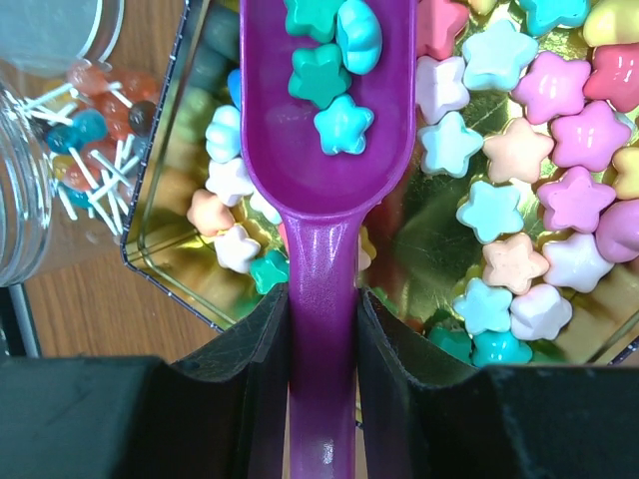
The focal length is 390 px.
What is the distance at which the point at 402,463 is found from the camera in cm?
6.4

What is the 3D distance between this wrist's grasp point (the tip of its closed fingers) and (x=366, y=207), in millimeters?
42

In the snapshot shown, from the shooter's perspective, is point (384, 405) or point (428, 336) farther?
point (428, 336)

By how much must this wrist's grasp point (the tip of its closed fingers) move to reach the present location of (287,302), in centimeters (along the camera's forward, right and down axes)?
(-2.6, -1.1, 0.0)

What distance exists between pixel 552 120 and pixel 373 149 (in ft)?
0.210

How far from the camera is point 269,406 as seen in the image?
3.15 inches

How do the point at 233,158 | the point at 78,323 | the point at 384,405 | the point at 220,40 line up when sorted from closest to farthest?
the point at 384,405 < the point at 220,40 < the point at 233,158 < the point at 78,323

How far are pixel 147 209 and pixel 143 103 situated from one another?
48 mm

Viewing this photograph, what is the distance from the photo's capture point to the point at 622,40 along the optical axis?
0.121 m

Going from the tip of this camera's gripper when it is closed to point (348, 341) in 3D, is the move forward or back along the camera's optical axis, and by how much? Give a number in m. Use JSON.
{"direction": "back", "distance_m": 0.025}

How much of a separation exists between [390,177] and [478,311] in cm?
7.1

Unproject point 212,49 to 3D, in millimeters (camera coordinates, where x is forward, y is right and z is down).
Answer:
(145, -43, -73)

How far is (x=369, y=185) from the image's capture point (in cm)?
14.0

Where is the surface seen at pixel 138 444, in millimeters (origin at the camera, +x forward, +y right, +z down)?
(34, -16, 17)

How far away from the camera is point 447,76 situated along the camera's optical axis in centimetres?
13.8

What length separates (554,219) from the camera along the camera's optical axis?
14.0 cm

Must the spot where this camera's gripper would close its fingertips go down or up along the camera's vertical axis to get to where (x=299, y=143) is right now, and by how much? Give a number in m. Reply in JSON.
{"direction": "up", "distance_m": 0.058}

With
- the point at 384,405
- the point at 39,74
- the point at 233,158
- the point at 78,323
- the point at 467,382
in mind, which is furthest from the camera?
the point at 78,323

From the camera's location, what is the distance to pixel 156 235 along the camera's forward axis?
17.6 cm

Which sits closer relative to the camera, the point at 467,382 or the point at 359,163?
the point at 467,382

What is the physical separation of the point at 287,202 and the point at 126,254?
8.0 centimetres

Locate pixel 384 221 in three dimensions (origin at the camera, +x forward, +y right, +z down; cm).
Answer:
(17.1, 2.5, -1.1)

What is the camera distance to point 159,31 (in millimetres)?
188

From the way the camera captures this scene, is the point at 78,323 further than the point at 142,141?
Yes

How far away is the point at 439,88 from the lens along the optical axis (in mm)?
140

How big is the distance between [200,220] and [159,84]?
72 millimetres
